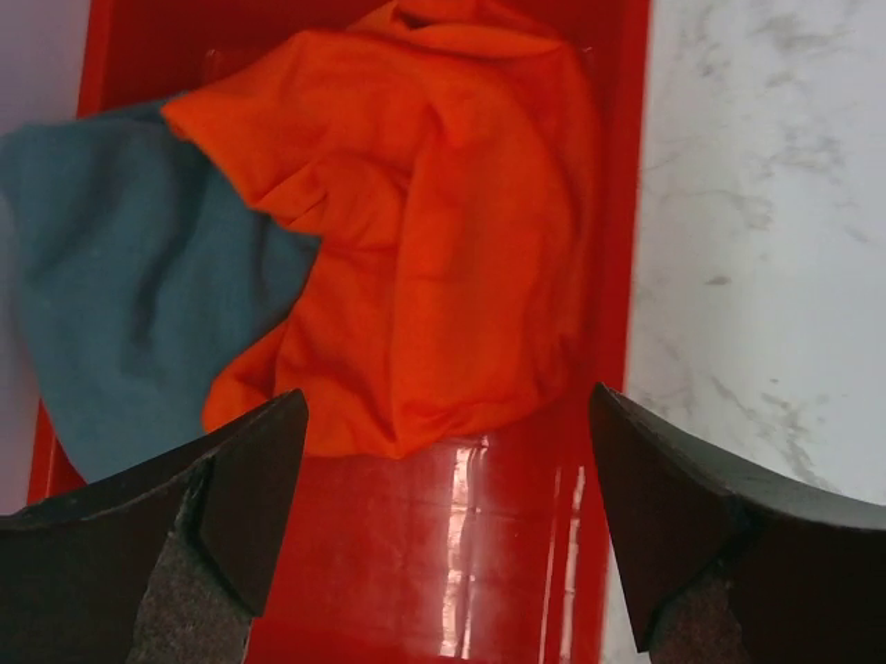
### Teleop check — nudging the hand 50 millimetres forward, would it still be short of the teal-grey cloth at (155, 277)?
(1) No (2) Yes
2

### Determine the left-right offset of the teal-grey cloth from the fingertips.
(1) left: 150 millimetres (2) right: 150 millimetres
1

